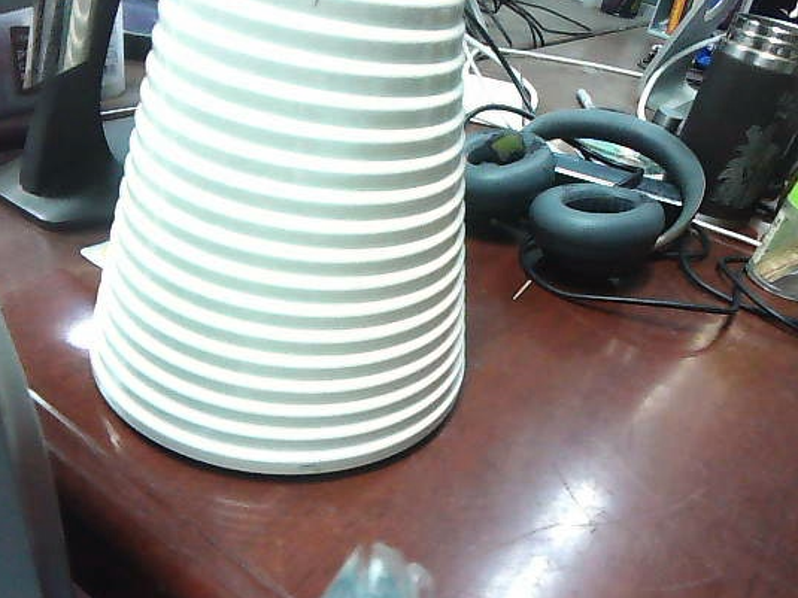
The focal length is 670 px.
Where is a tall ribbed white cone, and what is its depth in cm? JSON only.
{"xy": [290, 212], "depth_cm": 21.3}
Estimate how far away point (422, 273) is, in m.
0.25
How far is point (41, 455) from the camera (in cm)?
16.6
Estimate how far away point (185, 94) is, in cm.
21.2
